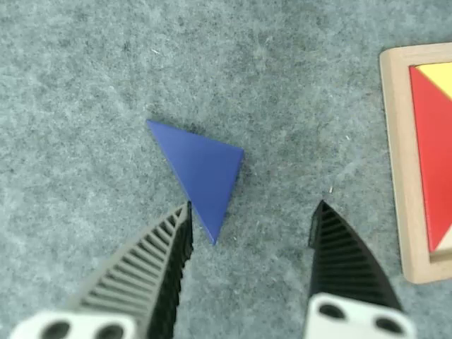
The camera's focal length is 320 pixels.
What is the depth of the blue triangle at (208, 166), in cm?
15.3
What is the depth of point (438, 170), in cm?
16.5
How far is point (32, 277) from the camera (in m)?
0.149
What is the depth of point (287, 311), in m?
0.165
